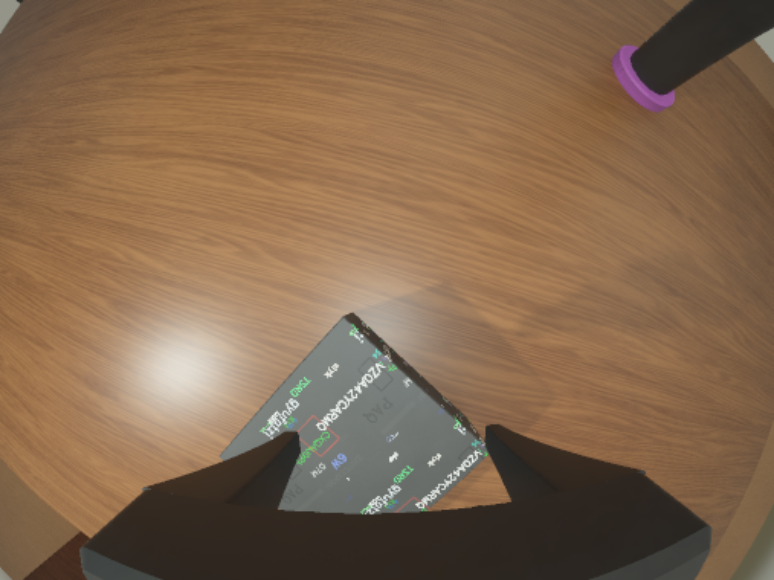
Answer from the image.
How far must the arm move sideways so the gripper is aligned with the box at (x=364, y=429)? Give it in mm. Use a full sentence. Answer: For the fingers to line up with the box, the hand should shift 16mm left.
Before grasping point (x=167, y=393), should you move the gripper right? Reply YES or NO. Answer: NO
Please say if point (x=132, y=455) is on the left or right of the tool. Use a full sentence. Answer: Horizontally, point (x=132, y=455) is offset from the gripper to the left.
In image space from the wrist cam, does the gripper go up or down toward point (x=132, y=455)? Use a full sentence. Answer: In the wrist camera frame, the gripper points at point (x=132, y=455) by going down.
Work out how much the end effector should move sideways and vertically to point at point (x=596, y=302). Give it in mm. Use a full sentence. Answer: The lateral and vertical move bringing the gripper in line with point (x=596, y=302) is 186mm right and 54mm up.
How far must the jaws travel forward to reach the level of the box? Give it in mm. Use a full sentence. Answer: The axial distance from the jaws to the box is 59mm.
